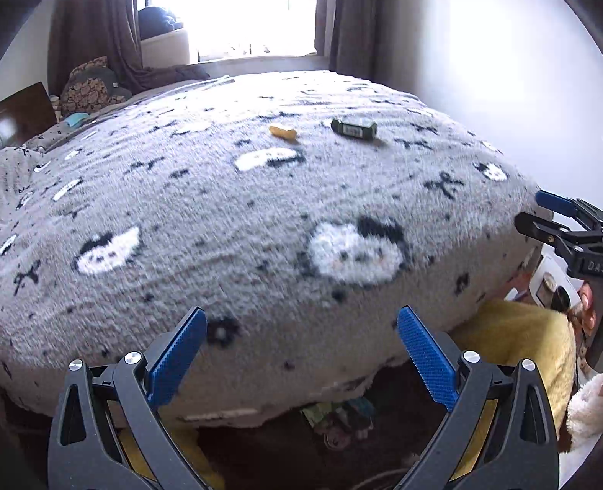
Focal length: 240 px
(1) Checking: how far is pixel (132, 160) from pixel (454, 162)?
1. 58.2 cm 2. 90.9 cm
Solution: 1
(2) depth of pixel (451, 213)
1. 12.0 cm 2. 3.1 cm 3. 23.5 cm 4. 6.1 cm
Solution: 3
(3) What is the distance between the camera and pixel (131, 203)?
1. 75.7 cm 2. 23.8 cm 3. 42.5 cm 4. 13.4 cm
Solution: 2
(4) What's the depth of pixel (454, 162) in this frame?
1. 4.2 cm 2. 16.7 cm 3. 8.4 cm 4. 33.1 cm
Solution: 4
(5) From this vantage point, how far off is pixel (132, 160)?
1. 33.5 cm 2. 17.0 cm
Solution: 1
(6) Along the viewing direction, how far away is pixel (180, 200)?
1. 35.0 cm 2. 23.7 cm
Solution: 2
